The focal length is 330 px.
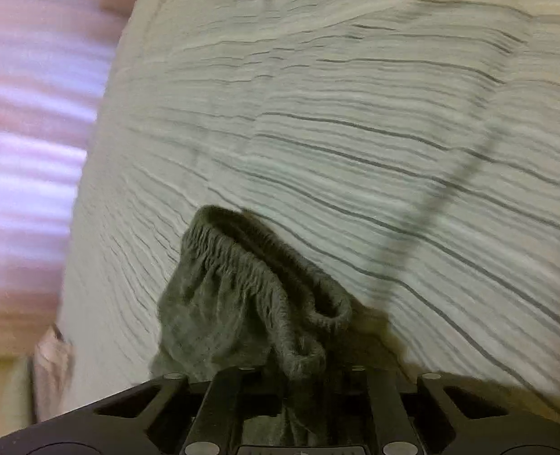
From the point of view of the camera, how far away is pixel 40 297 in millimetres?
1451

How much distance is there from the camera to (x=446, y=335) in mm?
102

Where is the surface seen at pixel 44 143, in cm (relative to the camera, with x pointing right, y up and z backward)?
(-112.0, 42.9, -127.0)

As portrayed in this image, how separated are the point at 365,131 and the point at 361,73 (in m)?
0.036

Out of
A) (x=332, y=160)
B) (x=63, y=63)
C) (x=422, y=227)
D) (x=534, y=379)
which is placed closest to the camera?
(x=534, y=379)

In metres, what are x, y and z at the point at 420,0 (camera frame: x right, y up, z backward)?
(0.069, 0.119, -0.131)

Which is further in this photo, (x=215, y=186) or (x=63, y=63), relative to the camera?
(x=63, y=63)

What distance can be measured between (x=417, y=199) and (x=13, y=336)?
2.121 metres

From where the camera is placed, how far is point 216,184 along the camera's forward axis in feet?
0.804

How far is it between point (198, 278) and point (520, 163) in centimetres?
15.5

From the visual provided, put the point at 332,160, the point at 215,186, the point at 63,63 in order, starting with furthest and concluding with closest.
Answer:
the point at 63,63 > the point at 215,186 > the point at 332,160

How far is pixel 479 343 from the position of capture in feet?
0.299

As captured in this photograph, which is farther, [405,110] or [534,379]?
[405,110]

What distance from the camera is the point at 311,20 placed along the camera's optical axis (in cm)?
19.5

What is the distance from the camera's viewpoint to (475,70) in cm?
10.8

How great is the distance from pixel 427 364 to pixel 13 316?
2039 millimetres

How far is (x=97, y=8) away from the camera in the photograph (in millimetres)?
1177

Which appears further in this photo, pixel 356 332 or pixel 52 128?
pixel 52 128

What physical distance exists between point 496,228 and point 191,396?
0.108 meters

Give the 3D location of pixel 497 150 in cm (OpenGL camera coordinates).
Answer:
(7.7, 3.0, -9.9)

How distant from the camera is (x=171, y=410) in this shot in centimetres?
6.8

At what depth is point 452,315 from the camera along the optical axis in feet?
0.334

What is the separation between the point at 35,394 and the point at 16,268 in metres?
0.788
